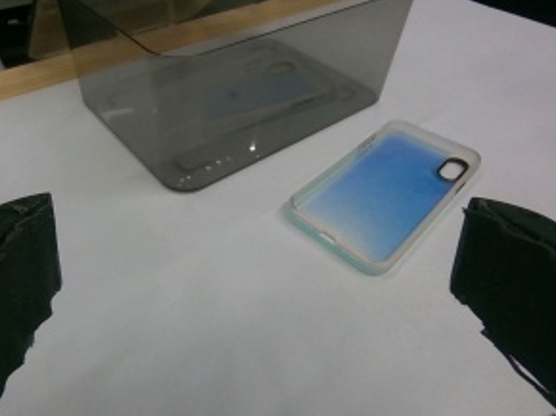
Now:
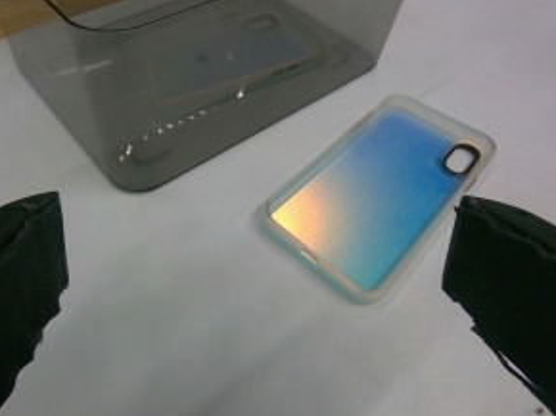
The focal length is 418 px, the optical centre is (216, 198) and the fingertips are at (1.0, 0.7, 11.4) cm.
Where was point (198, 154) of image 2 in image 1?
[234, 164]
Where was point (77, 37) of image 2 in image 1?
[154, 63]
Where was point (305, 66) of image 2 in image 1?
[319, 100]
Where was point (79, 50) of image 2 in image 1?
[153, 73]
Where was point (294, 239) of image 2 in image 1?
[315, 224]
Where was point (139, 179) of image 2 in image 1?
[185, 182]
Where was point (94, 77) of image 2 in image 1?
[162, 96]
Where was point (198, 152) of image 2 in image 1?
[234, 163]
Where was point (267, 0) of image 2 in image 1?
[284, 51]
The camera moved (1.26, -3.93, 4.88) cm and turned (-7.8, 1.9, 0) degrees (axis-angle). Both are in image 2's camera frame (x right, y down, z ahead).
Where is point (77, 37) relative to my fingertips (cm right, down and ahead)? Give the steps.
Match in image 1: (154, 63)
Lens distortion: small
Corrected for the turn = (154, 63) rotated by (7.8, -1.9, 0) degrees = (136, -4)
Parallax in x = 136 - 77 = 59 px
Pixels from centre = 136 - 216 = -80 px
Depth = (focal length * move right - pixels from centre * move ahead) / parallax = (418 * 1.26 - (-80) * 4.88) / 59 = (526.68 - (-390.4)) / 59 = 917.08 / 59 = 15.5 cm
Right of the camera = (x - centre x) * depth / focal length = (77 - 216) * 15.5 / 418 = -5.2 cm
Down from the camera = (y - centre y) * depth / focal length = (37 - 198) * 15.5 / 418 = -6.0 cm
From the fingertips = (right, down, depth) - fingertips = (-5.2, -6.0, 15.5) - (1.0, 0.7, 11.4) = (-6.2, -6.7, 4.1) cm
Between the fingers? no
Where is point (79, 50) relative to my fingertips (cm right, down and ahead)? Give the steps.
Match in image 1: (153, 73)
Lens distortion: small
Corrected for the turn = (153, 73) rotated by (7.8, -1.9, 0) degrees = (135, 7)
Parallax in x = 135 - 79 = 56 px
Pixels from centre = 135 - 216 = -81 px
Depth = (focal length * move right - pixels from centre * move ahead) / parallax = (418 * 1.26 - (-81) * 4.88) / 56 = (526.68 - (-395.28)) / 56 = 921.96 / 56 = 16.5 cm
Right of the camera = (x - centre x) * depth / focal length = (79 - 216) * 16.5 / 418 = -5.4 cm
Down from the camera = (y - centre y) * depth / focal length = (50 - 198) * 16.5 / 418 = -5.8 cm
From the fingertips = (right, down, depth) - fingertips = (-5.4, -5.8, 16.5) - (1.0, 0.7, 11.4) = (-6.4, -6.5, 5.1) cm
Between the fingers? no
